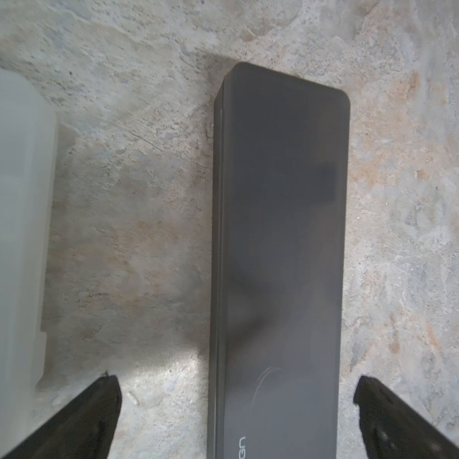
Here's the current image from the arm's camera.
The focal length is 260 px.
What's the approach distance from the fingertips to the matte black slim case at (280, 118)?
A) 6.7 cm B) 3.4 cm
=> A
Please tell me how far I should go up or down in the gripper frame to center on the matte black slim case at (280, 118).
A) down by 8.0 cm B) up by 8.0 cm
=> B
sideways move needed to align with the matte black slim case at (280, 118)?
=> right by 1.8 cm
